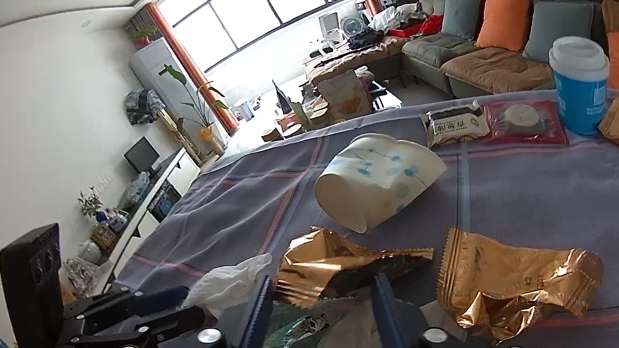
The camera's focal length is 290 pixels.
Would the gripper, opening to 20 centimetres, be wide enough for the tipped white paper cup near x=376, y=181? (Y/N)
Y
what's the camera-frame offset from the tipped white paper cup near x=376, y=181 to the green wrapper near x=292, y=335 (left/right, up/down, forward/back)? Give it in cm. Round it.
left by 5, then down by 9, then back by 4
